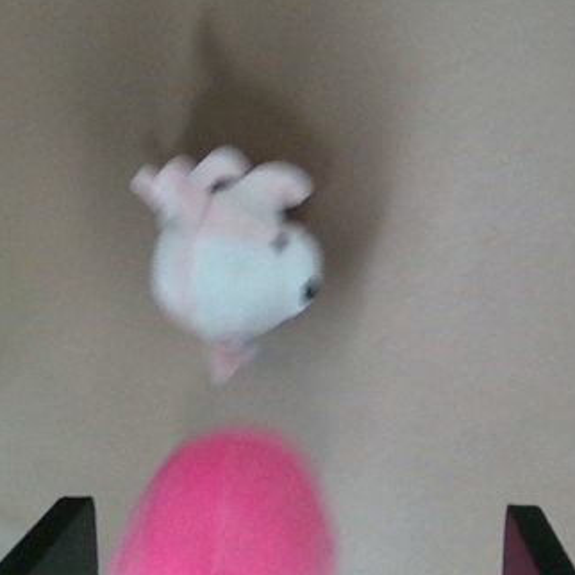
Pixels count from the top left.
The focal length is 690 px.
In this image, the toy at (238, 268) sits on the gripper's left.
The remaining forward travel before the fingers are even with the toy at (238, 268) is 38.1 cm.
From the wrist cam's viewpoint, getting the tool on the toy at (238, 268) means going up.
